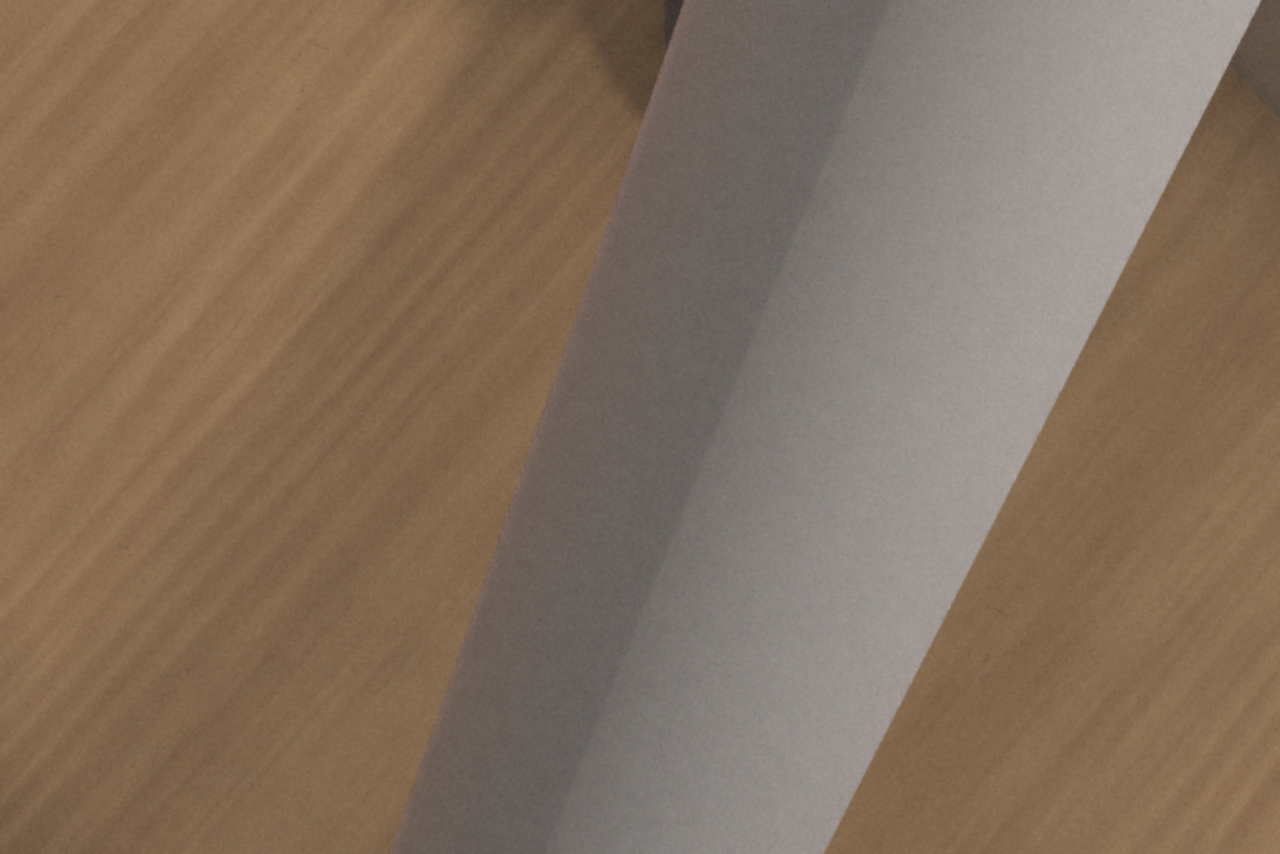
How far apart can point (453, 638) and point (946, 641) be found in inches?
4.63

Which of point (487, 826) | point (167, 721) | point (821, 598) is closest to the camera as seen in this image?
point (821, 598)

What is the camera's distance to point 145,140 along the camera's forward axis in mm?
614

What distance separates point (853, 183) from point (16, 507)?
0.373 meters

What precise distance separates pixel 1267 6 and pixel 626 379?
330mm

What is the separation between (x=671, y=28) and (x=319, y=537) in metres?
0.148

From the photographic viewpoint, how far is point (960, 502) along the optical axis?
30.4 cm

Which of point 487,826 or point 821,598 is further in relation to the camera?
point 487,826

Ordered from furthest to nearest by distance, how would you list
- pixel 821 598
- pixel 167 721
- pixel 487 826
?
pixel 167 721, pixel 487 826, pixel 821 598

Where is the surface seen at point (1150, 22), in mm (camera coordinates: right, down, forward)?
(53, -42, 257)

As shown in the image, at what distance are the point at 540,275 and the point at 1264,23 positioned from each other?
0.600 feet

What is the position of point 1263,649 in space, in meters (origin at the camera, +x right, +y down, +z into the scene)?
(0.149, 0.053, 0.594)

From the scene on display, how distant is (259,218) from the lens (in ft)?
2.003

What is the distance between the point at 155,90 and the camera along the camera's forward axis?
61.6 cm

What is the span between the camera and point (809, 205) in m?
0.273

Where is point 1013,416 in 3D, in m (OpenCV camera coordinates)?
(0.045, -0.001, 0.297)

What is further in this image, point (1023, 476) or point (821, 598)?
point (1023, 476)

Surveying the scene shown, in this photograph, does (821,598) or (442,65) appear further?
(442,65)

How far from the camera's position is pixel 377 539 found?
1.958ft

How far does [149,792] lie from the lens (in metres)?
0.586

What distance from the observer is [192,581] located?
0.594m

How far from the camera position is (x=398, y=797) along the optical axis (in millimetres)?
586
